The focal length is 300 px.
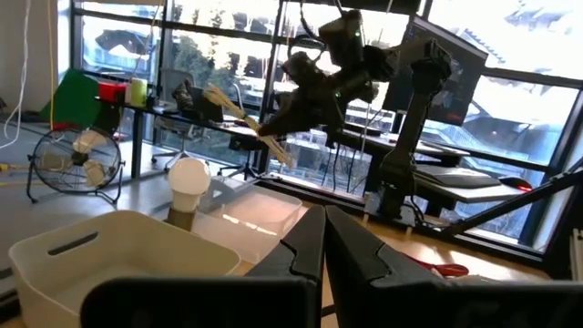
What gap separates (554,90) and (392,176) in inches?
124.96

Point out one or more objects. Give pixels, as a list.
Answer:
- cable (246,118)

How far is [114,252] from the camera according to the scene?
397 millimetres

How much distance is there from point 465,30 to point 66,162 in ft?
12.092

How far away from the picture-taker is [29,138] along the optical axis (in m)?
3.482

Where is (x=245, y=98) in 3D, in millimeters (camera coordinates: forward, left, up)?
(3602, 596, 831)

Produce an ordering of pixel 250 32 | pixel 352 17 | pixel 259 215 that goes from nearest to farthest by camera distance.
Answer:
pixel 352 17 < pixel 259 215 < pixel 250 32

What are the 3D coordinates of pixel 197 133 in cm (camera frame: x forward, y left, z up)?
(354.0, 116.6, 40.1)

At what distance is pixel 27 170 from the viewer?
2.650 m

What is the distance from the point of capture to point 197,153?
11.934 ft

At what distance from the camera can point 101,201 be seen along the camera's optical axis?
7.772 feet

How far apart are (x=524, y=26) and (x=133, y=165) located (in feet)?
12.825

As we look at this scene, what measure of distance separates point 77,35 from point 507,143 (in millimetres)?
5398

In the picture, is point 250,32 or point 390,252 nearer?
point 390,252

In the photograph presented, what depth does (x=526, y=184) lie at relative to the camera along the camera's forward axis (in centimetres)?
122.7

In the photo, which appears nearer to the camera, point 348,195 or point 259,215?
point 259,215

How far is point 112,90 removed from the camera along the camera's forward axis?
2333 millimetres

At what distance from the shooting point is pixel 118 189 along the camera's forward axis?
2570 millimetres
